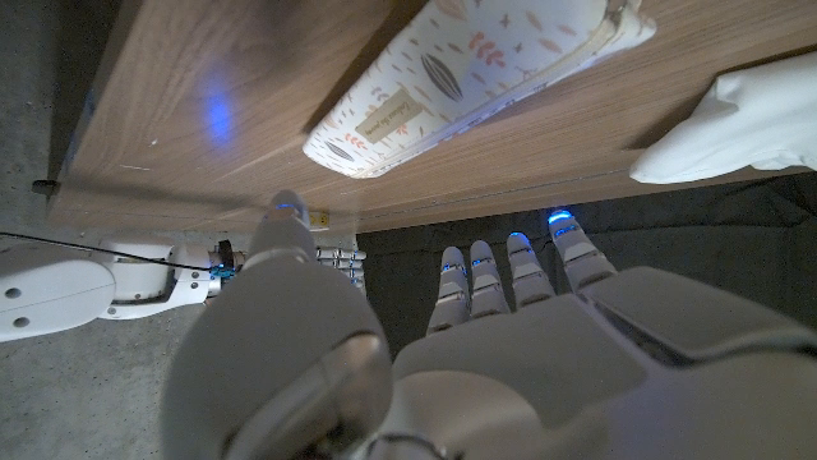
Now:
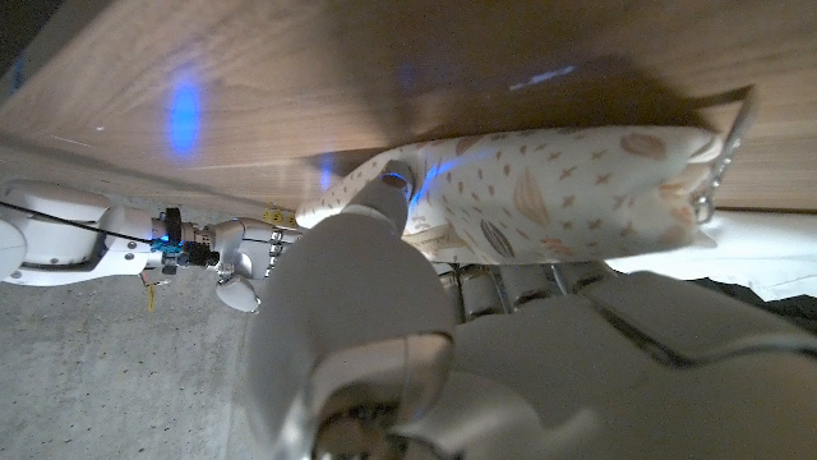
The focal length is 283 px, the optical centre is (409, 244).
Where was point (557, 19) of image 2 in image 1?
out of view
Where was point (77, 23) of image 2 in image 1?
[129, 19]
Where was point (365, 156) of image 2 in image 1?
hidden
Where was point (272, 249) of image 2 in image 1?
hidden
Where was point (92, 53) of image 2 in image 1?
[141, 48]
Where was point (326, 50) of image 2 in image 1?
out of view
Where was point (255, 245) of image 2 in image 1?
hidden
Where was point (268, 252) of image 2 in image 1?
hidden
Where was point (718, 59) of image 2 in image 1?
out of view
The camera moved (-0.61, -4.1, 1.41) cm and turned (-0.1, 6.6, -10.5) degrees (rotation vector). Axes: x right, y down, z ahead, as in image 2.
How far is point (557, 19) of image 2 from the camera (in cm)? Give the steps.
Match in image 1: out of view, so can't triangulate
Estimated depth ≈ 6.1 cm
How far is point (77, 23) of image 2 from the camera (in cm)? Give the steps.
Match in image 1: (129, 19)
Lens distortion: small, but non-square pixels can throw off triangulation
Estimated depth ≈ 8.6 cm
